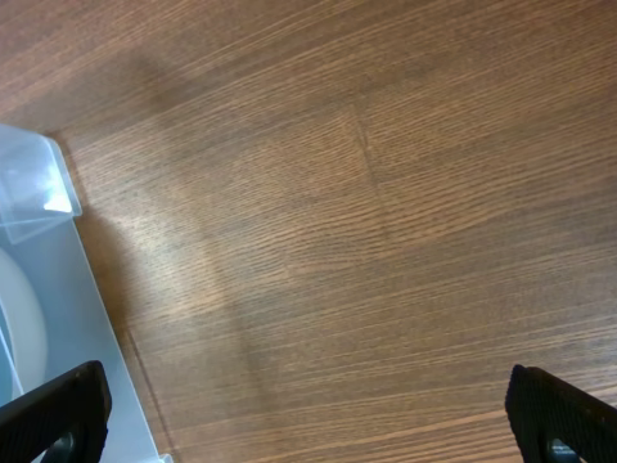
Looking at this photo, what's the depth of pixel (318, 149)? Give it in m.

Roughly 0.284 m.

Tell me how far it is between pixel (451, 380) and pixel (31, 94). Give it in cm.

It comes to 38.5 cm.

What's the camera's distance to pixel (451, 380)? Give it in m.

That's 0.273 m.

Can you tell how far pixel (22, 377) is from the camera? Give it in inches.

The camera is 9.5 in from pixel (22, 377).

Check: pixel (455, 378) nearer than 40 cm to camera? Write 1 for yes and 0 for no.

1

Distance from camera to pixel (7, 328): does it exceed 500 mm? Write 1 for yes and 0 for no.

0

